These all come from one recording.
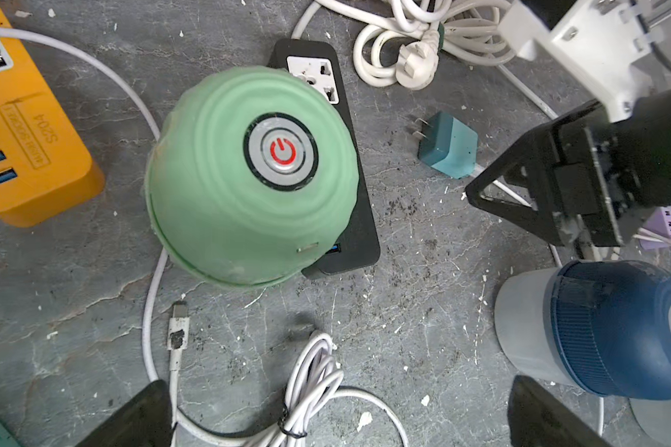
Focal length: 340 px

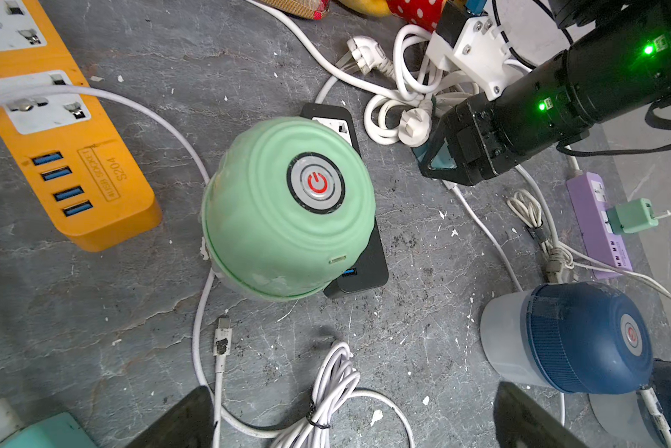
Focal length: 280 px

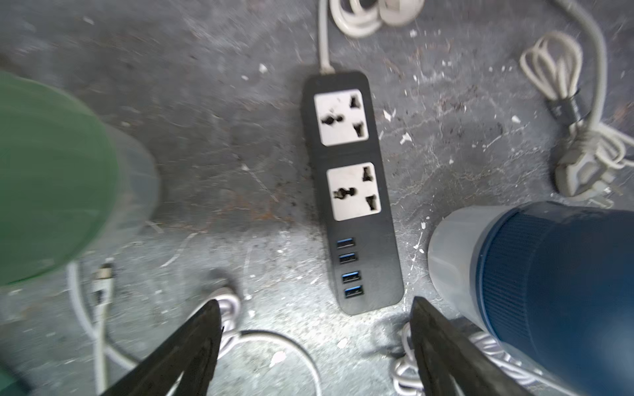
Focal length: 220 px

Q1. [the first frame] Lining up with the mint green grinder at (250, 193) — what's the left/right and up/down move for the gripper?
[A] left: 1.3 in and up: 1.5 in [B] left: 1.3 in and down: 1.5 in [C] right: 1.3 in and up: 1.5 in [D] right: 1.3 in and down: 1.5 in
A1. [A] left: 1.3 in and up: 1.5 in

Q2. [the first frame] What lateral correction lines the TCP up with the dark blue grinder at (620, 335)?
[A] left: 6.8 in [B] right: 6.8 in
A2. [B] right: 6.8 in

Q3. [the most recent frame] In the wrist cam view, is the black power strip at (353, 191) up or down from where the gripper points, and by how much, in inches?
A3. Up: 0.6 in.

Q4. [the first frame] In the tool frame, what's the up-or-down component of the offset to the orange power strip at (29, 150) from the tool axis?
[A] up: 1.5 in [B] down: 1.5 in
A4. [A] up: 1.5 in

